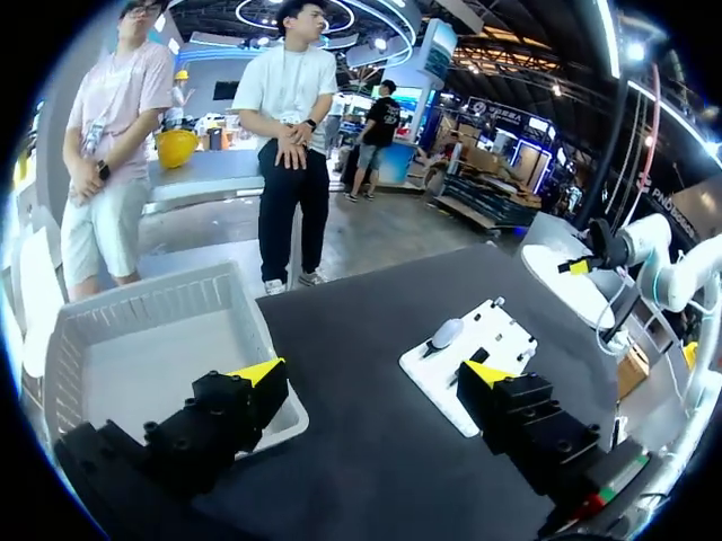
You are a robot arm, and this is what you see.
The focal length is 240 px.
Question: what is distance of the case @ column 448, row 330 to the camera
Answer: Roughly 30.9 centimetres

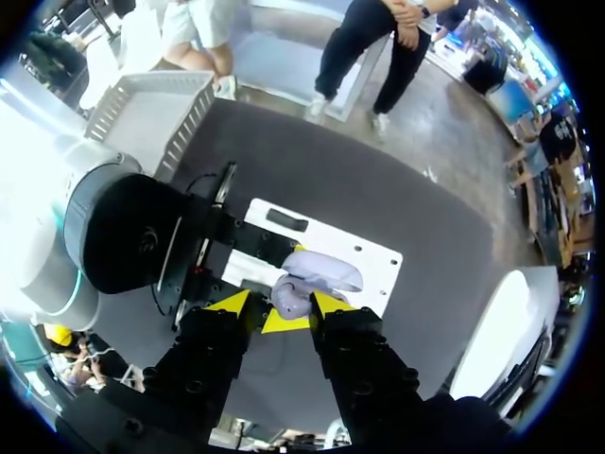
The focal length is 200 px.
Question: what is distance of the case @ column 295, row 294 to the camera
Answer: Roughly 11.1 centimetres

